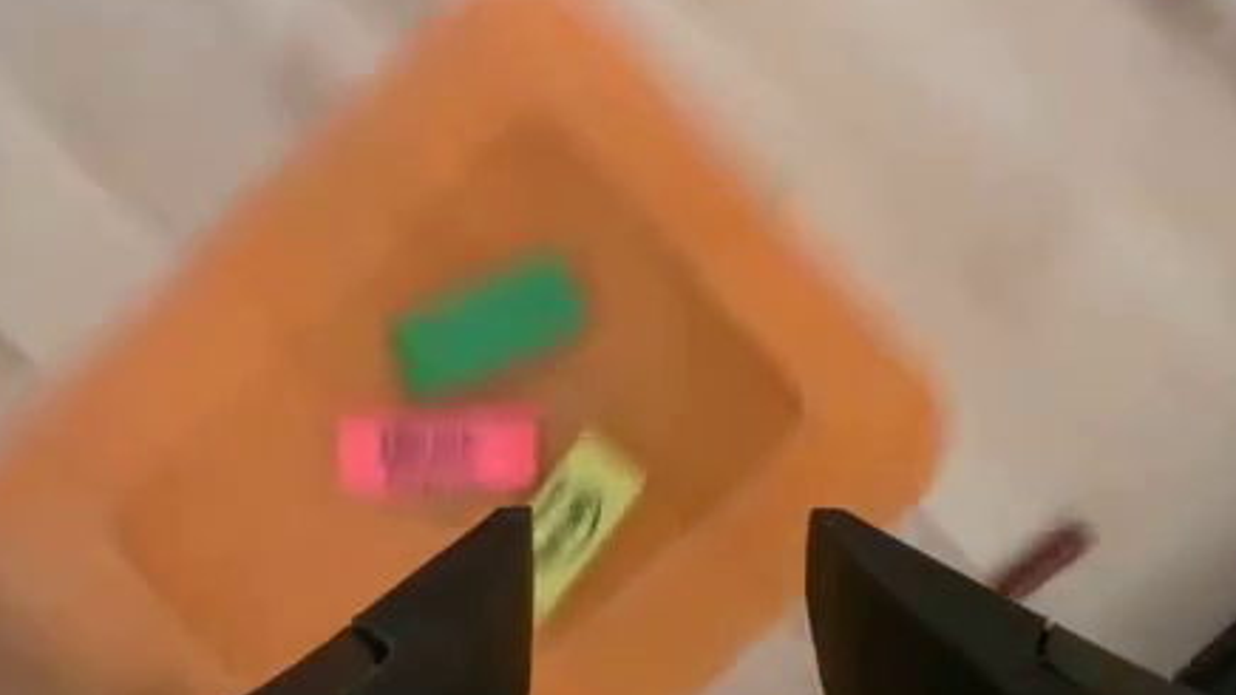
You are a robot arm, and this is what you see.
Q1. I'm about to grab the green eraser at (503, 321). How wide is it?
A1. 2.2 cm

Q2. Check the length of the pink eraser at (409, 452).
A2. 5.0 cm

Q3. wondering how long the green eraser at (503, 321) is
A3. 4.7 cm

Q4. Jaw opening for the pink eraser at (409, 452)?
A4. 1.9 cm

Q5. Please estimate how far the green eraser at (503, 321) lies from the small yellow eraser at (591, 489).
A5. 4.6 cm

